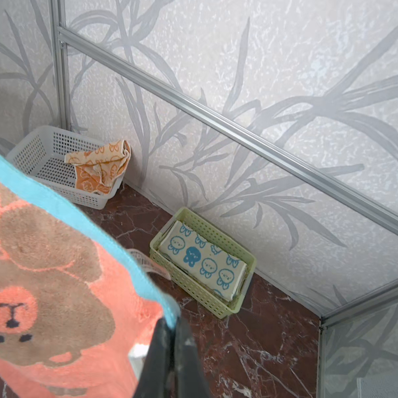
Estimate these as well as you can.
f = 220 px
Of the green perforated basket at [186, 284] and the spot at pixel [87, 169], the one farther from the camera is the spot at pixel [87, 169].
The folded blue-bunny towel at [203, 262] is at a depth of 71.0 cm.
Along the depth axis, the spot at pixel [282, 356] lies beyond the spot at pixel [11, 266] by 53.7 cm.
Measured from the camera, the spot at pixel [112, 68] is 67.8 cm away.
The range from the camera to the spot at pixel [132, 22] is 60.1 cm.
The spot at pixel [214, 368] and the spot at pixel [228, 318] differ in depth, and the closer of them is the spot at pixel [214, 368].
